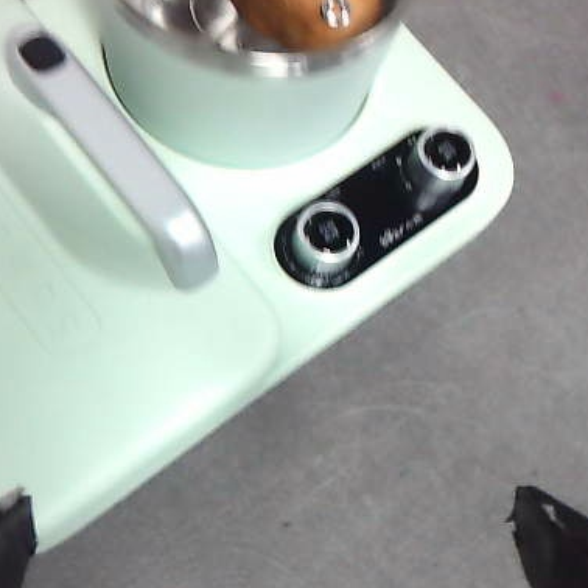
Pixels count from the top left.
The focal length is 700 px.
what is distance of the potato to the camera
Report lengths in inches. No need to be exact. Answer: 13 inches.
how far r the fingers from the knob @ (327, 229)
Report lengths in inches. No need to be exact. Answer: 10 inches.
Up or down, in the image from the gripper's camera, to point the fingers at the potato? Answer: Up.
